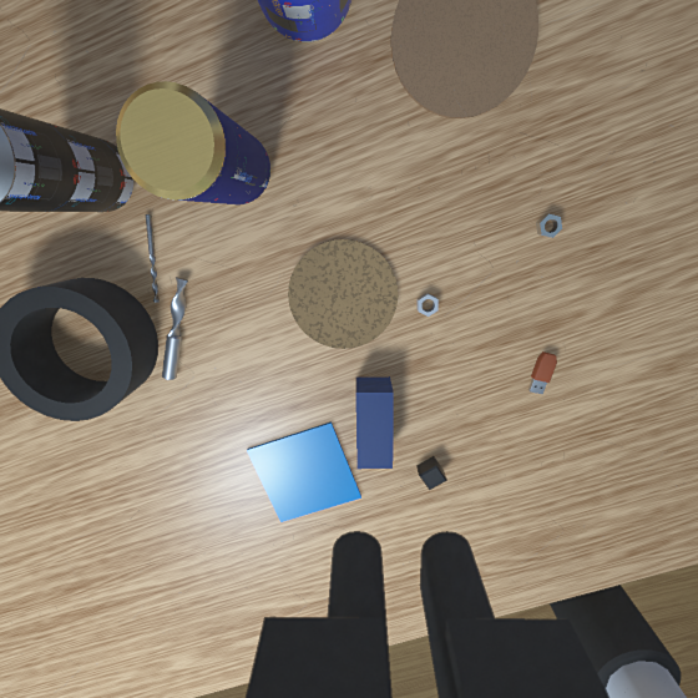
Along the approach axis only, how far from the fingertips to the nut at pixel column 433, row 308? 27.0 cm along the approach axis.
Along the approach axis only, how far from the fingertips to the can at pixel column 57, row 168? 17.7 cm along the approach axis.
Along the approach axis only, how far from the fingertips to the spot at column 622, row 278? 27.8 cm along the approach axis.
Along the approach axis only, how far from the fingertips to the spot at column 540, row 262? 27.7 cm along the approach axis.
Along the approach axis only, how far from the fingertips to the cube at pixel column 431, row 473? 25.9 cm along the approach axis.
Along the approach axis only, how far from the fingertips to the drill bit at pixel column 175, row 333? 26.5 cm along the approach axis.
